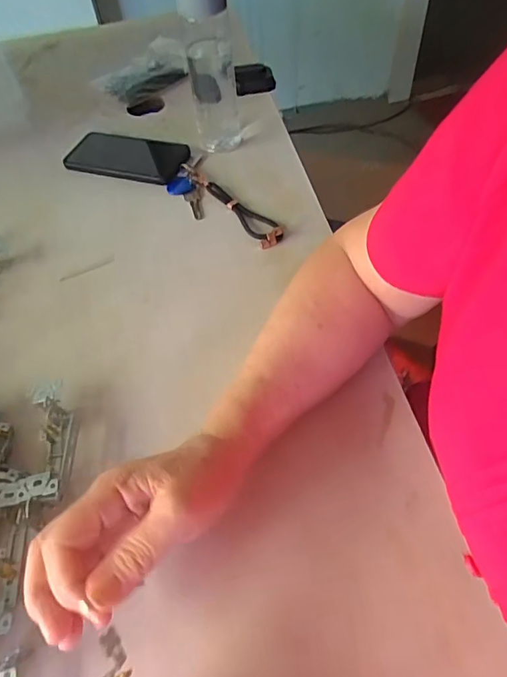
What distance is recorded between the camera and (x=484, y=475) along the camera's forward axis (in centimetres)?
25.5

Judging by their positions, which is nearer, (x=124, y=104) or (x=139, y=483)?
(x=139, y=483)

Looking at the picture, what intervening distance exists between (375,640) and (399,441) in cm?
14.3

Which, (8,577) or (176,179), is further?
(176,179)

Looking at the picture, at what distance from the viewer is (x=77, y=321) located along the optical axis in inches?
18.98

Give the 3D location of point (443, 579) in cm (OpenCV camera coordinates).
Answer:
(13.2, 16.7, 33.3)

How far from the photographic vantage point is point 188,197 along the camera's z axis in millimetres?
608

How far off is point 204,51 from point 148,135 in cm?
13.6

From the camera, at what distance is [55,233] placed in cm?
59.6

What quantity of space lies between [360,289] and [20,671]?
0.36 m

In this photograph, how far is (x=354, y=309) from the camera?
0.39 metres

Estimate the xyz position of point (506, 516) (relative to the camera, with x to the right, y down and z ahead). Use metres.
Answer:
(0.129, 0.090, 0.245)

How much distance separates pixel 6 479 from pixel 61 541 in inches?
5.75

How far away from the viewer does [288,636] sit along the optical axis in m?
0.32

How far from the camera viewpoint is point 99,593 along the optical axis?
25.1cm

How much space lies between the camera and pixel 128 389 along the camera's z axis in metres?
0.43

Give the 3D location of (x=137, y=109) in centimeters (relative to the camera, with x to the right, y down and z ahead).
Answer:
(-18.8, -37.1, 77.3)

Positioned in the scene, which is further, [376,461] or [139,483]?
[376,461]

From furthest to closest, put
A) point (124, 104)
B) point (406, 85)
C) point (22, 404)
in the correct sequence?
point (406, 85) → point (124, 104) → point (22, 404)

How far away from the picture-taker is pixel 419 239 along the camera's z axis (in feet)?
1.06

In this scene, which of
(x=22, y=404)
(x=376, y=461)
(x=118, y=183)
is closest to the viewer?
(x=376, y=461)

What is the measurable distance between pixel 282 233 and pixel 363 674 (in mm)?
414

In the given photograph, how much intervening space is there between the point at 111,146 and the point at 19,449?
0.45m
